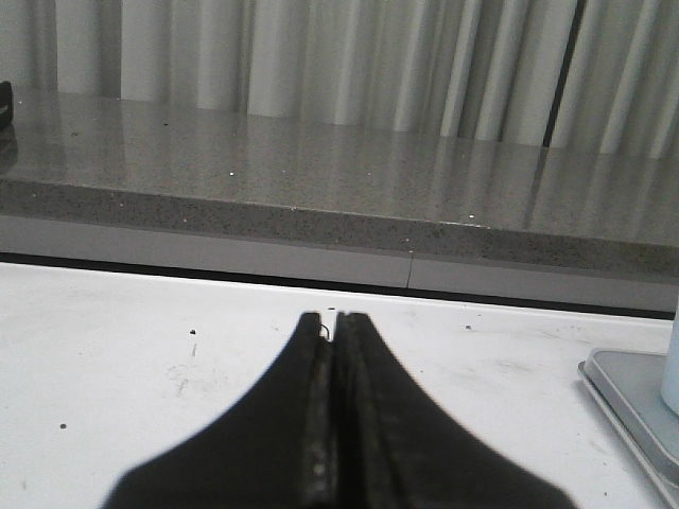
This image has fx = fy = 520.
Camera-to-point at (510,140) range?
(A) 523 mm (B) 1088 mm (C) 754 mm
(B) 1088 mm
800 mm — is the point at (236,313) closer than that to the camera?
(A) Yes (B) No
(A) Yes
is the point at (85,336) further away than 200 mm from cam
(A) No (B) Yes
(B) Yes
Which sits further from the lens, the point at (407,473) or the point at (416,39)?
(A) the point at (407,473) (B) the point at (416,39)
(B) the point at (416,39)
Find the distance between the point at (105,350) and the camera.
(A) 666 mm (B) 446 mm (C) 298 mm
(B) 446 mm
